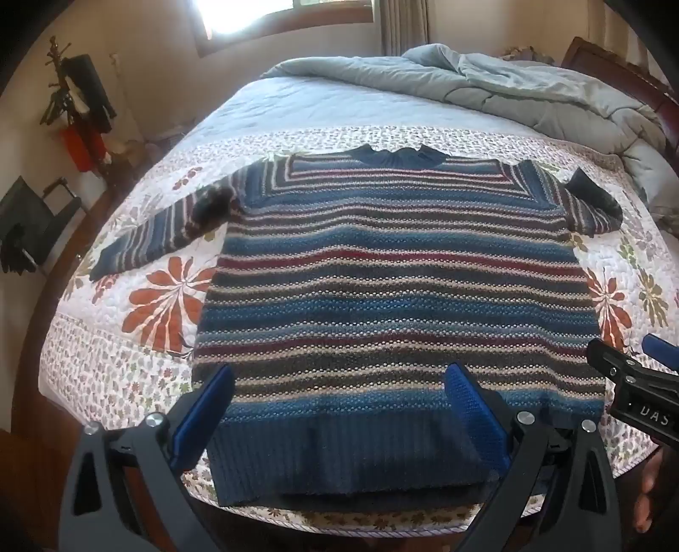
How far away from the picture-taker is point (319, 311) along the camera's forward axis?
0.274 m

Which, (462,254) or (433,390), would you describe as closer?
(433,390)

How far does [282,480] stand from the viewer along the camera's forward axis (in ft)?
0.595

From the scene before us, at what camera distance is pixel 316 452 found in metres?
0.196

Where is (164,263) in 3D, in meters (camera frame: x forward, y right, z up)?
(0.339, -0.269, 0.036)

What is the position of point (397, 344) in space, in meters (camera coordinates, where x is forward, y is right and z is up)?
(0.244, 0.058, -0.055)

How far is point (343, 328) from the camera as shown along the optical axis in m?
0.262

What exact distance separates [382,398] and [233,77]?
204.3cm

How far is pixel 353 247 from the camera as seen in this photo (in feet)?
1.022

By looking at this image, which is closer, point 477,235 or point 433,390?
point 433,390

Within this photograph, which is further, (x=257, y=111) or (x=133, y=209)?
(x=257, y=111)

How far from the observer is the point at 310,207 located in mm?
370

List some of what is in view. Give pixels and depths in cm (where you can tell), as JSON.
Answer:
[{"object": "black chair", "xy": [30, 221]}, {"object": "dark wooden headboard", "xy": [615, 64]}, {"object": "rumpled grey comforter", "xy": [531, 85]}, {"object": "striped knit sweater", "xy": [395, 289], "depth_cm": 27.6}, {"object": "coat stand", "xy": [55, 55]}]

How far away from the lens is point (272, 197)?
0.396m

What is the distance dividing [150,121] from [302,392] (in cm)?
258.4

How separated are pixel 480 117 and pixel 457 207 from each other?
0.565 metres

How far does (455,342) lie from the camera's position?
24.0cm

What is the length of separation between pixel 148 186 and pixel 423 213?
698 millimetres
